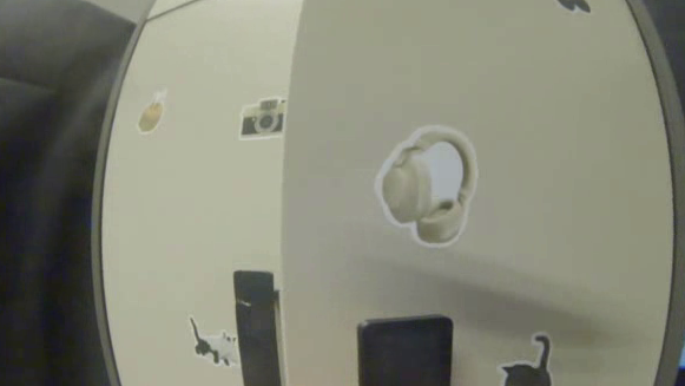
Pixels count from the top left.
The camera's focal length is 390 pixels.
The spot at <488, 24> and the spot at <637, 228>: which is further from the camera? The spot at <488, 24>
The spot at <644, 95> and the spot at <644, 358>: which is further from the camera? The spot at <644, 95>
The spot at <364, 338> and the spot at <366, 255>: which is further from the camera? The spot at <366, 255>
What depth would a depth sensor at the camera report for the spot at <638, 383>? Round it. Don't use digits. Four inches
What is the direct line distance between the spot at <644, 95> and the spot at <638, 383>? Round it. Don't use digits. Six inches
